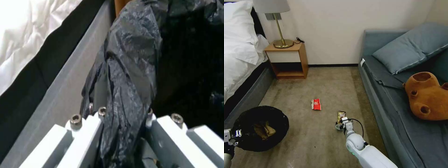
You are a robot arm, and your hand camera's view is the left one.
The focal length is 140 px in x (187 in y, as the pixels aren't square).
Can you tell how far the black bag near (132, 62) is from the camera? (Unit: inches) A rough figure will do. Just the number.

4

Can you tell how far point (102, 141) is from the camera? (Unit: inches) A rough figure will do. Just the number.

3

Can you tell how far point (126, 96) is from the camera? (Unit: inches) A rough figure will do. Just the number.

4

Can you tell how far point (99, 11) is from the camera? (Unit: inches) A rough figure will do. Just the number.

35

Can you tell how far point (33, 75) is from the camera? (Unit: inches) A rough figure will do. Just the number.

16

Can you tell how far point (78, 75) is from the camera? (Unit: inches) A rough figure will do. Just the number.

23

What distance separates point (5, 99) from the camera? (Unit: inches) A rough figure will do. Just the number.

13

